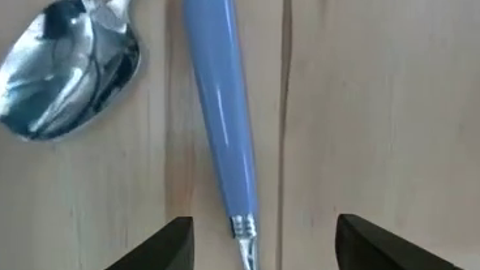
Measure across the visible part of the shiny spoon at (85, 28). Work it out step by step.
True size ≈ 3.6 cm
Edge pixels: (55, 2), (137, 71)
Apparent size = sqrt((137 - 55)^2 + (71 - 2)^2) = 107 px
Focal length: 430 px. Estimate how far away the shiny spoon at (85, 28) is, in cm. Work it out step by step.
Distance from the camera = focal length * true size / apparent size = 430 * 3.6 / 107 = 14.5 cm
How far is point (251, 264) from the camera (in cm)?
16.7
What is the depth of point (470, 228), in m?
0.161
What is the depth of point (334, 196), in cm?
16.4
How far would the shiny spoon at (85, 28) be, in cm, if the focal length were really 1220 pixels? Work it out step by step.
Distance from the camera = focal length * true size / apparent size = 1220 * 3.6 / 107 = 41.0 cm
